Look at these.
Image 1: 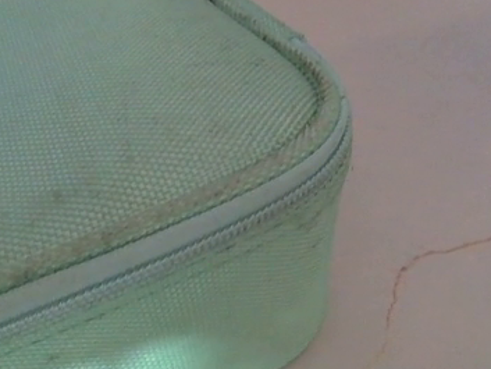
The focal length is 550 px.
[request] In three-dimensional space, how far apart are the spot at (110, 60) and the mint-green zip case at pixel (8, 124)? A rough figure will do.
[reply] It's about 3 centimeters.
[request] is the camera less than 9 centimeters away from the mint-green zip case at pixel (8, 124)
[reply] no
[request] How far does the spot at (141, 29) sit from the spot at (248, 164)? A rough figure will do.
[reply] The distance is about 6 centimeters.
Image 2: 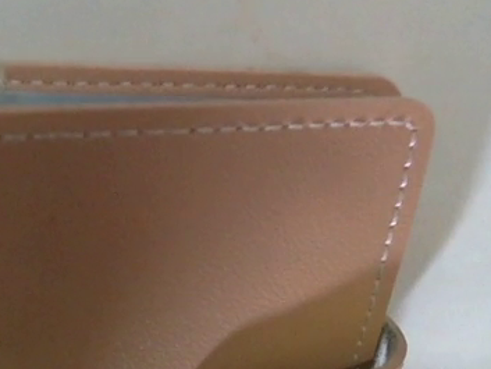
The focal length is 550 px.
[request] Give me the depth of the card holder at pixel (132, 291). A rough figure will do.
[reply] The camera is 7 centimeters from the card holder at pixel (132, 291).
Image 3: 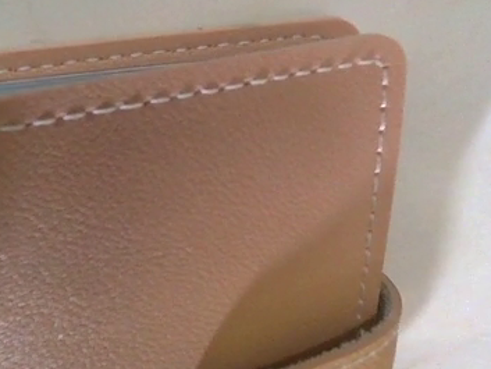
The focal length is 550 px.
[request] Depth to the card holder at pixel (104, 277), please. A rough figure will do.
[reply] Roughly 6 centimeters.
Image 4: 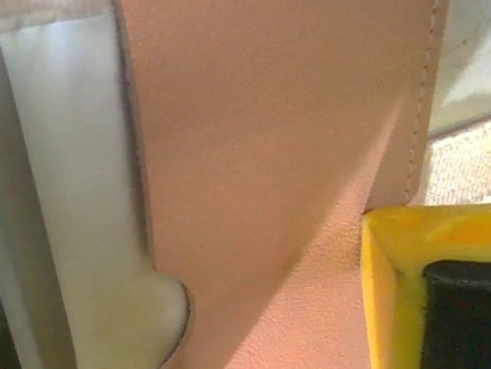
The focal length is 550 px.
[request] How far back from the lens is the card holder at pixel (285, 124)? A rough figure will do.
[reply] Roughly 8 centimeters from the viewpoint.
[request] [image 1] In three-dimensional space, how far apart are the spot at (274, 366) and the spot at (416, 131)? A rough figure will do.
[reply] Approximately 14 centimeters.
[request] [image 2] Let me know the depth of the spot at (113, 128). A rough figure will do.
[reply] 6 centimeters or so.
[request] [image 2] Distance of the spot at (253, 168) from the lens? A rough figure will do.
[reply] It's about 7 centimeters away.
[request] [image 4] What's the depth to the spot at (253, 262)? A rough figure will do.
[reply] The depth is 9 centimeters.
